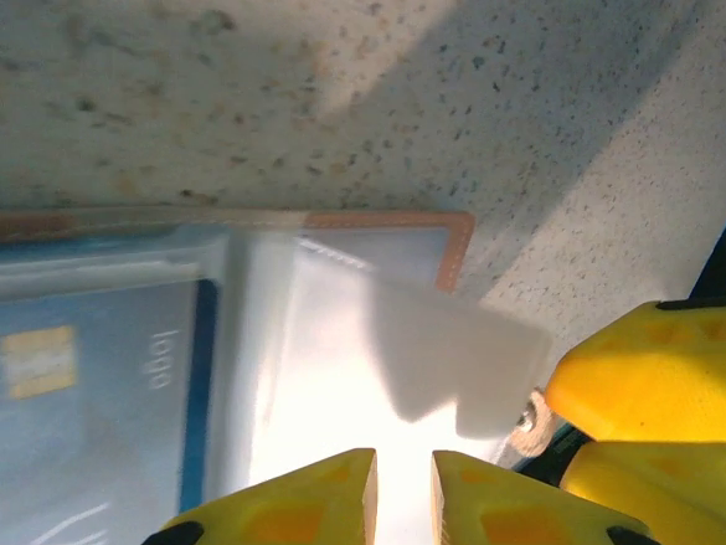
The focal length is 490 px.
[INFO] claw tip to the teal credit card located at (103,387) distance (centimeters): 5
